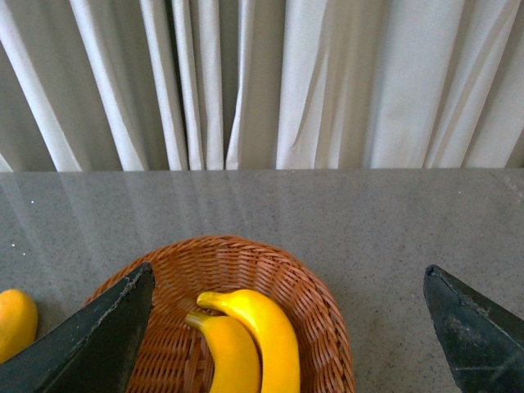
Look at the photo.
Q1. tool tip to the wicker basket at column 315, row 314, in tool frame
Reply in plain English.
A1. I'd say 4.1 centimeters right, 17.1 centimeters down and 13.1 centimeters forward.

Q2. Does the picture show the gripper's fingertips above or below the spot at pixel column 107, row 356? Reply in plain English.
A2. The gripper's fingertips appear above the spot at pixel column 107, row 356 in the picture.

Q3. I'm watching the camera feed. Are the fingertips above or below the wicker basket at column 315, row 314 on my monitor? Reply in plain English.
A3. In the picture, the fingertips are above the wicker basket at column 315, row 314.

